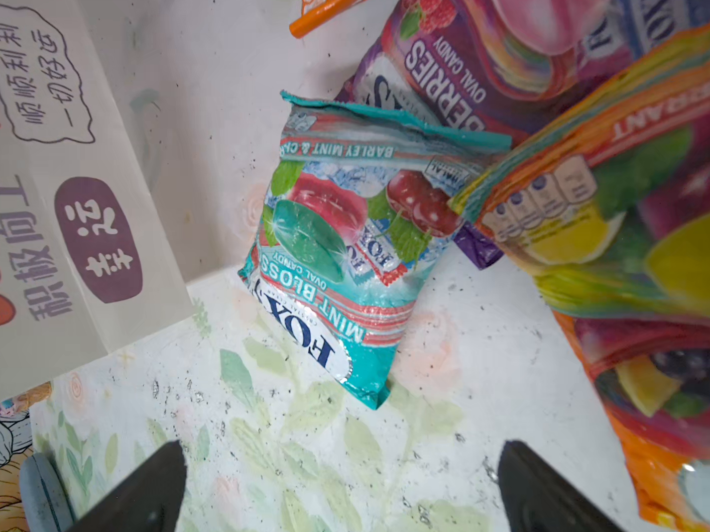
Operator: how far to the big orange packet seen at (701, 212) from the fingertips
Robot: About 10 cm
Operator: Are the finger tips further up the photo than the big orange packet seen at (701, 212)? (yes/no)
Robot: No
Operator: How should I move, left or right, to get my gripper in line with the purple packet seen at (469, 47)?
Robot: Right
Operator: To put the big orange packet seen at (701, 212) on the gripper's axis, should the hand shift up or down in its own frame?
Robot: Up
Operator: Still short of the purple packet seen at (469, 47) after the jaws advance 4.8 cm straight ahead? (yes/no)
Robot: Yes
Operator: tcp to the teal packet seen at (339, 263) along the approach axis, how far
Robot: About 9 cm
